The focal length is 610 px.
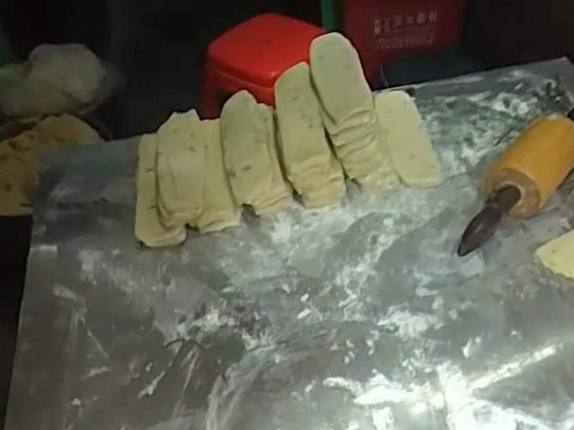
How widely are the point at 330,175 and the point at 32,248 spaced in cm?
37.7

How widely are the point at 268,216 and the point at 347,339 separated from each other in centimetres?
19.9

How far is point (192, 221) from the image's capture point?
0.733 metres

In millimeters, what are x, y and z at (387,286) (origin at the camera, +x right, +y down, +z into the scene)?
(109, 78, 665)

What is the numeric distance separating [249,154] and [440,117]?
295mm

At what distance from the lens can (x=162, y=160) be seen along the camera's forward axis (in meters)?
0.768

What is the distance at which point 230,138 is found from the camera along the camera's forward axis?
799 mm

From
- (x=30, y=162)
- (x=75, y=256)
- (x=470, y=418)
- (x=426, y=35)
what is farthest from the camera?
(x=426, y=35)

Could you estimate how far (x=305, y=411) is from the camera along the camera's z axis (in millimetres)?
569

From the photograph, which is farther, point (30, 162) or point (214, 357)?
point (30, 162)

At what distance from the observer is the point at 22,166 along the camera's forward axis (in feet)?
5.369

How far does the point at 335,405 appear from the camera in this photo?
22.49 inches

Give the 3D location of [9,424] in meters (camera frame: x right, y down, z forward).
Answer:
(-0.268, 0.202, 0.587)

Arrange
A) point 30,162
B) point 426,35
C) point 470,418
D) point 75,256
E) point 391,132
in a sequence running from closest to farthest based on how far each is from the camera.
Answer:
point 470,418 → point 75,256 → point 391,132 → point 30,162 → point 426,35

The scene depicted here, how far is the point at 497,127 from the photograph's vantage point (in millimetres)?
847

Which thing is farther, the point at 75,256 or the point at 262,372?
the point at 75,256

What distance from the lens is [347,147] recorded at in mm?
722

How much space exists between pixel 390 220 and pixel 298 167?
130 mm

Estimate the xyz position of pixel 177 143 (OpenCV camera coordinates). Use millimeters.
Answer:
(-144, -94, 802)

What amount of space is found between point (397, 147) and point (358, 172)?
0.100m

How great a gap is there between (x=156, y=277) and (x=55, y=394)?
166 millimetres

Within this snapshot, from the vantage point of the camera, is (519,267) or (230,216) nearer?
(519,267)

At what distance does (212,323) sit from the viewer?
0.649 metres
